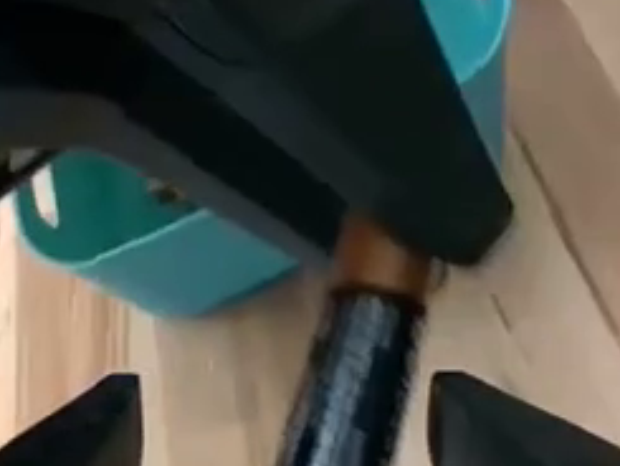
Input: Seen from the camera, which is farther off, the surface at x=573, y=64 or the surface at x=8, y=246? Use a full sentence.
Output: Ranking the surface at x=573, y=64 and the surface at x=8, y=246 by depth, the farther comes out as the surface at x=8, y=246.
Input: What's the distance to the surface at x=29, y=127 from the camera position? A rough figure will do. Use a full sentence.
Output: From where the picture was taken, the surface at x=29, y=127 is about 12 centimeters away.
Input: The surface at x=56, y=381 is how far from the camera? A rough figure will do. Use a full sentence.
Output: The distance from the camera to the surface at x=56, y=381 is 37 centimeters.
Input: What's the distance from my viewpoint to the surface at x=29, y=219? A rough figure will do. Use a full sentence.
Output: The range from the camera to the surface at x=29, y=219 is 33 centimeters.
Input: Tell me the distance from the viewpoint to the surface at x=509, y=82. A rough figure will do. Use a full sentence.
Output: The surface at x=509, y=82 sits 38 centimeters from the camera.
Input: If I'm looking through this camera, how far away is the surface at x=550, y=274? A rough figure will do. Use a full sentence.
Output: From the viewpoint of this photo, the surface at x=550, y=274 is 32 centimeters away.
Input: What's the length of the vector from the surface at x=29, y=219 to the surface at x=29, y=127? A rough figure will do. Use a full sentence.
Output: In the real scene, the surface at x=29, y=219 and the surface at x=29, y=127 are separated by 22 centimeters, point to point.
